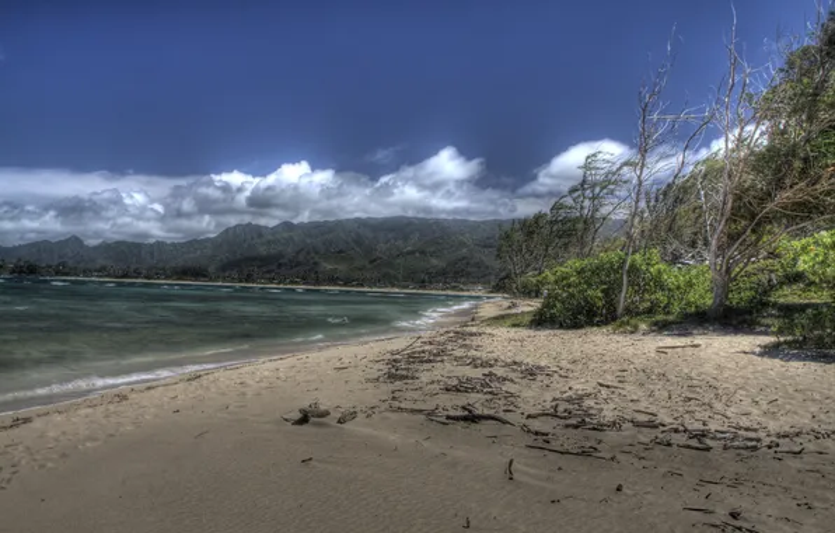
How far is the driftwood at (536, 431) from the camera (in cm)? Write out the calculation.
Endpoints: (519, 425), (549, 435)
True span ~ 38.8 cm
Span in pixels = sqrt((549 - 519)**2 + (435 - 425)**2) = 32 px
Focal length ~ 470 px
Depth = focal length * true span / span in pixels = 470 * 38.8 / 32 = 569.9 cm
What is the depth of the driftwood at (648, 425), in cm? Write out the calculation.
Endpoints: (631, 423), (662, 423)
True span ~ 37.1 cm
Span in pixels = 662 - 631 = 31 px
Depth = focal length * true span / span in pixels = 470 * 37.1 / 31 = 562.5 cm
